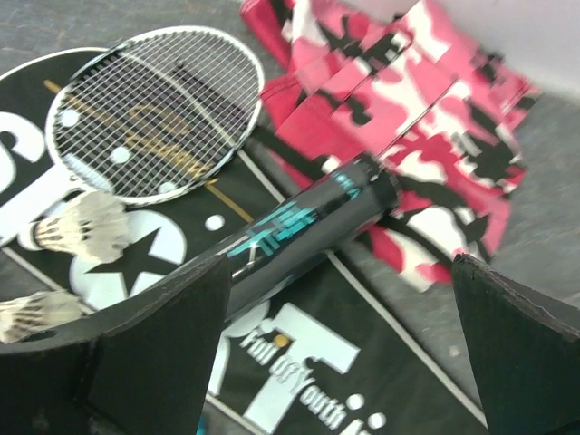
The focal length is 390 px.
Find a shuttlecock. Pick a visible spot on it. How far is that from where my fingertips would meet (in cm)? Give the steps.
Where the fingertips would meet: pixel (340, 263), depth ≈ 15.0 cm
Shuttlecock: pixel (83, 233), depth ≈ 33.6 cm
Forward = object depth - fingertip depth = 33.6 - 15.0 = 18.6 cm
Right of the fingertips ≈ -22.4 cm
Down from the fingertips ≈ -0.4 cm
Straight-line distance = sqrt(forward^2 + right^2 + down^2) = sqrt(18.6^2 + (-22.4)^2 + (-0.4)^2) = 29.1 cm
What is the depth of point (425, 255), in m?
0.380
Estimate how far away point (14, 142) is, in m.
0.398
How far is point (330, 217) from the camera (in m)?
0.349
